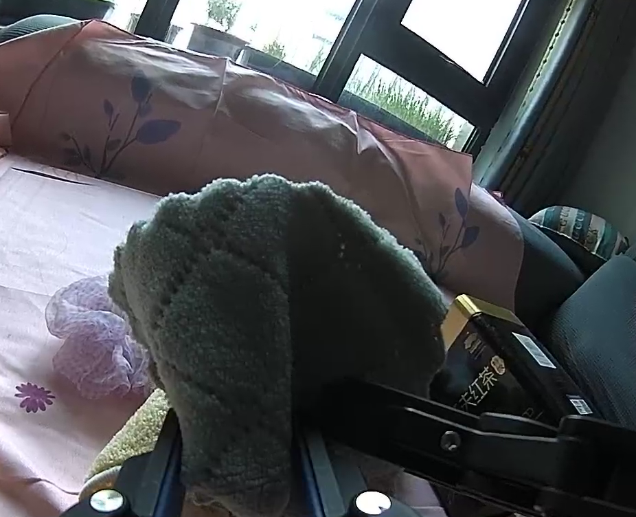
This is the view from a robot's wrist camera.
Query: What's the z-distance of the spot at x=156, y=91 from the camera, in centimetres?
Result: 53.2 cm
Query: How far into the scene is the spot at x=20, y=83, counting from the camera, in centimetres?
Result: 44.1 cm
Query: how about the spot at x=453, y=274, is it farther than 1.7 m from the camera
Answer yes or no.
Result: no
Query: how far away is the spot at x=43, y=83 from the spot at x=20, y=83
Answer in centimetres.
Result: 3.5 cm
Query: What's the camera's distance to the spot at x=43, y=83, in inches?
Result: 18.2 in
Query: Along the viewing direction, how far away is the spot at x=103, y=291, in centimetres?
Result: 25.3 cm
